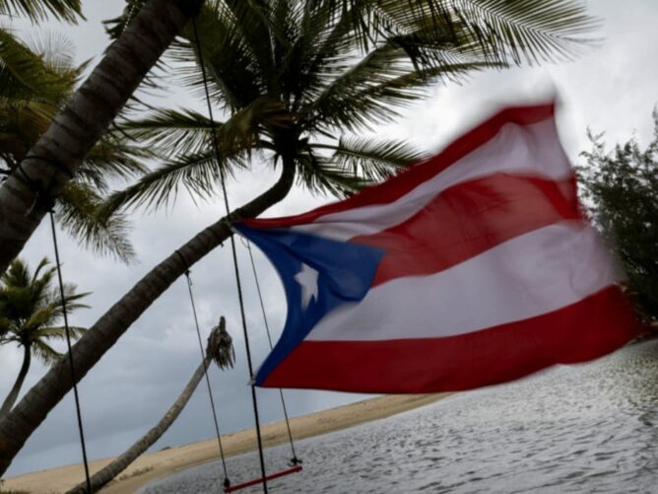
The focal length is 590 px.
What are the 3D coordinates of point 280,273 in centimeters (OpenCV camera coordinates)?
(-28, 16, 346)

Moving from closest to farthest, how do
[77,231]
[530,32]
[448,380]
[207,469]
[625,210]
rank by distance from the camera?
[448,380] → [530,32] → [77,231] → [207,469] → [625,210]

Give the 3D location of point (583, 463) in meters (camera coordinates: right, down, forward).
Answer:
(3.56, 3.03, 8.28)

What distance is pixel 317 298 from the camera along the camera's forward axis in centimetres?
344

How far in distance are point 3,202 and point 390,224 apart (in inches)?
82.3

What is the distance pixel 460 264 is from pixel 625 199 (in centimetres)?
3933

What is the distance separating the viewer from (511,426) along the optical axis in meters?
13.9

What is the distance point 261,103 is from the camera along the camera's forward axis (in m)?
6.27

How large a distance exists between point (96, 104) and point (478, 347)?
247 centimetres

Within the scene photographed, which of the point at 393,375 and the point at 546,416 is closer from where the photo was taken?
the point at 393,375

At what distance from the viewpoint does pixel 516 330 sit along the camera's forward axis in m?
3.15

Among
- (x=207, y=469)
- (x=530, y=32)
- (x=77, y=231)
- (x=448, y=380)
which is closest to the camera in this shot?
(x=448, y=380)

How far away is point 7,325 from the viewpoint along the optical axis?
17.7 m

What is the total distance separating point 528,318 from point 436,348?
509 mm

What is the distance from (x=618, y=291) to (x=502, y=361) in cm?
71

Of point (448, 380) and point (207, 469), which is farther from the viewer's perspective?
point (207, 469)

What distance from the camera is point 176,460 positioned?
1428 inches

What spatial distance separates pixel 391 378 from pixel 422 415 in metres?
23.9

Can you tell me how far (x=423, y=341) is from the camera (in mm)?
3254

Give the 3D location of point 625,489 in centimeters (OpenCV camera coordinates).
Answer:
(329, 270, 660)

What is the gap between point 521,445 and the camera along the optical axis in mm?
11074

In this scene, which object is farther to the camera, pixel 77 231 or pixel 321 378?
pixel 77 231

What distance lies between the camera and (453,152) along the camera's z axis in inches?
139
